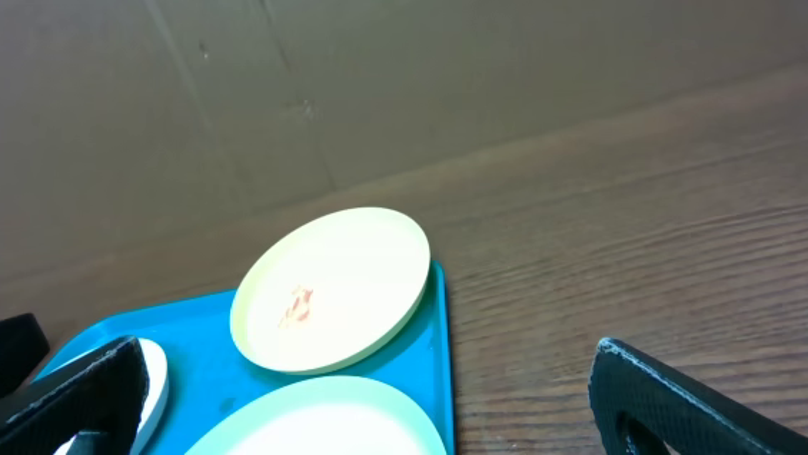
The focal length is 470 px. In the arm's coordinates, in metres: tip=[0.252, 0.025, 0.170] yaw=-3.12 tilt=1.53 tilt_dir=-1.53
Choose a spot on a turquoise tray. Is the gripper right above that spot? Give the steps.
Turquoise tray: pixel (219, 382)
Spot straight below the gripper: below the image
Error right in the image ≈ -0.193 m
Error up in the image ≈ 0.199 m
Image right, in the arm's axes = (cos(yaw), sin(yaw)) = (cos(-3.12), sin(-3.12)) = (-1.000, -0.022)
Image up, in the arm's axes = (-sin(yaw), cos(yaw)) = (0.022, -1.000)
Move = error right · image right + error up · image up = -0.193 · (-1.000, -0.022) + 0.199 · (0.022, -1.000) = (0.197, -0.195) m
Target = tip + move = (0.252, 0.025) + (0.197, -0.195) = (0.449, -0.170) m
Length of the move = √(0.197² + (-0.195)²) = 0.277 m
Lined up (within 0.02 m)? 0.277 ≥ 0.02, so no
